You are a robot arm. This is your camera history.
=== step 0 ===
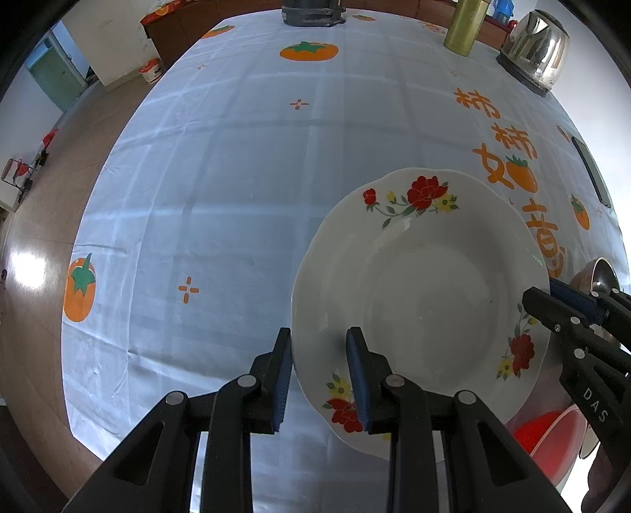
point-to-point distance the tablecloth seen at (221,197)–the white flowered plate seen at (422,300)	0.180 metres
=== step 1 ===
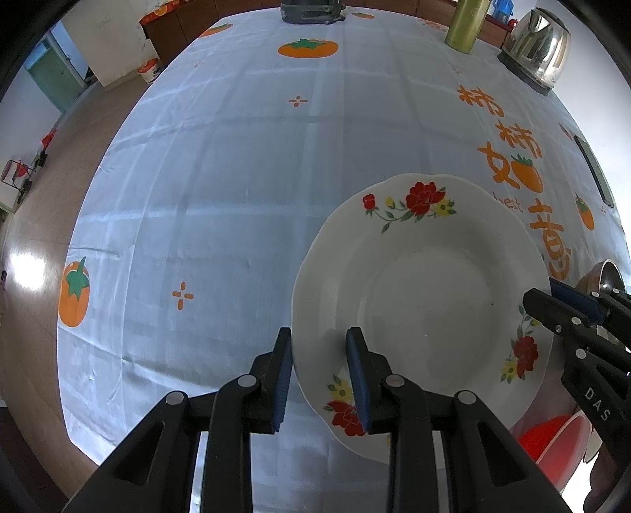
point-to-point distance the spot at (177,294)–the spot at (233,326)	0.054 metres
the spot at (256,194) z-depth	0.184 metres
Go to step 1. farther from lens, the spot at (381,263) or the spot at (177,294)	the spot at (177,294)
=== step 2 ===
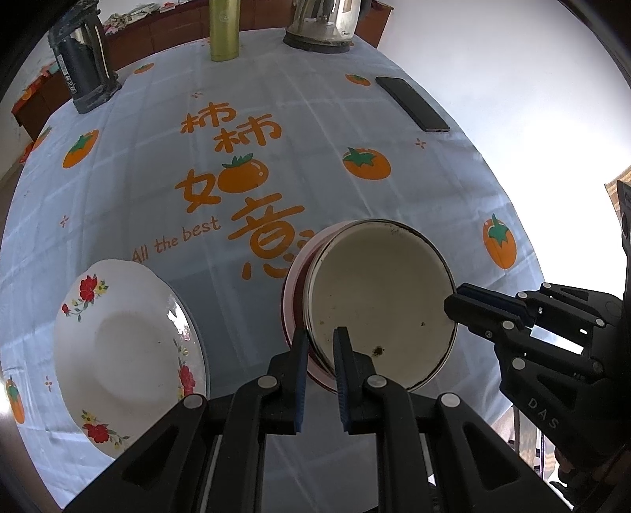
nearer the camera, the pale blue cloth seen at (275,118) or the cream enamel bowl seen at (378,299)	the cream enamel bowl
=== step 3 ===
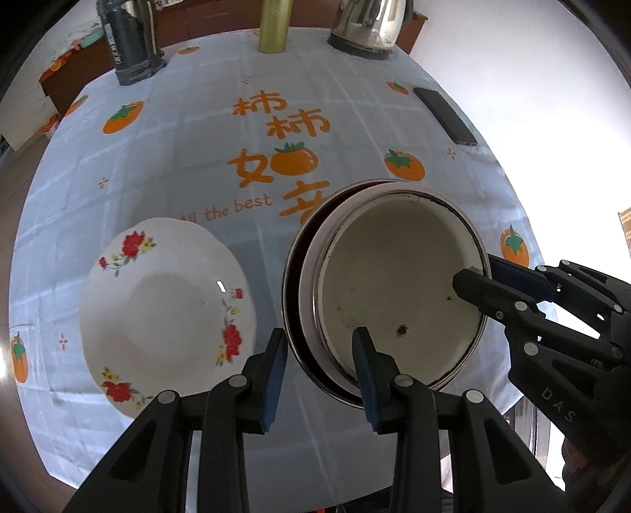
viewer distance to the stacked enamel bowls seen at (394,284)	0.154 metres
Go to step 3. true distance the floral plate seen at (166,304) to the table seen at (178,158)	0.188 metres
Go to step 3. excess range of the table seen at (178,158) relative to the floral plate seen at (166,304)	0.057 metres
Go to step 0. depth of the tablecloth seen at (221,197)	0.195 metres
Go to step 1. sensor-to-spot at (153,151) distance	0.206 metres
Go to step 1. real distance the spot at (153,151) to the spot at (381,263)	0.271 metres
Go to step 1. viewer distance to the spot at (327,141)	0.195 metres
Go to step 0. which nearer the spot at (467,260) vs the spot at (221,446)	the spot at (221,446)
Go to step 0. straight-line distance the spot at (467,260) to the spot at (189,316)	0.210 metres
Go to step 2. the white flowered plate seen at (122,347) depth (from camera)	0.161 metres
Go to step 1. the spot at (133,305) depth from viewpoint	0.165 metres
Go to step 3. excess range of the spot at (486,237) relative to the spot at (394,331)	0.135 metres
